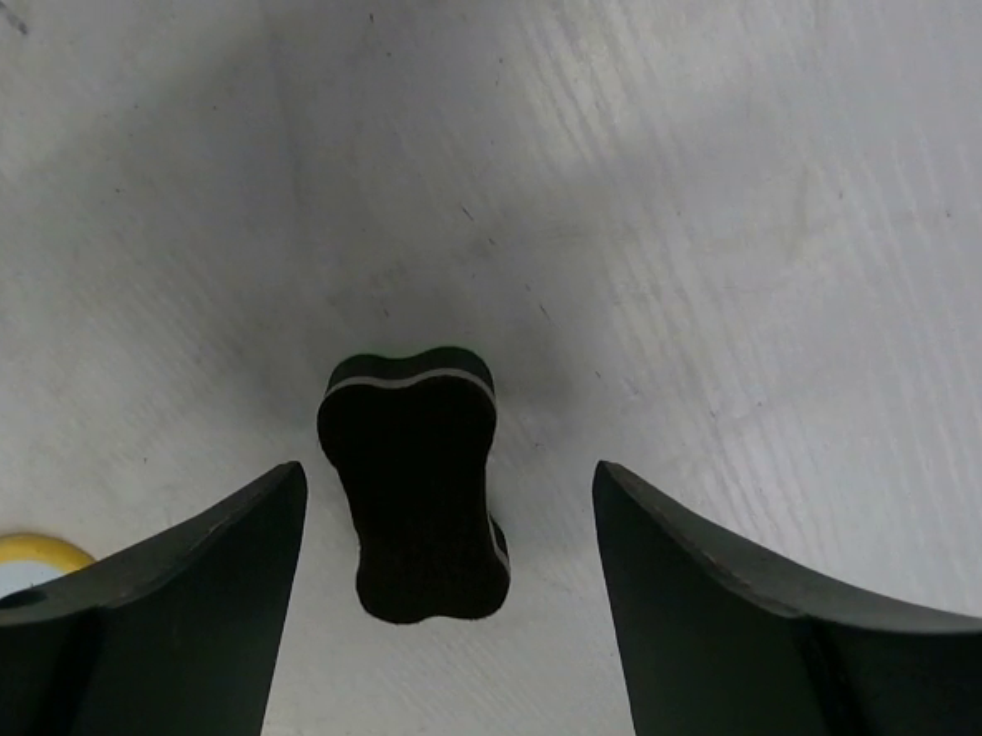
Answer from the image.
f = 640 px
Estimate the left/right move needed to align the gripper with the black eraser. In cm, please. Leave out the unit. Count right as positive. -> -0.7
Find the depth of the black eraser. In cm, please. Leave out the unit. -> 15.0
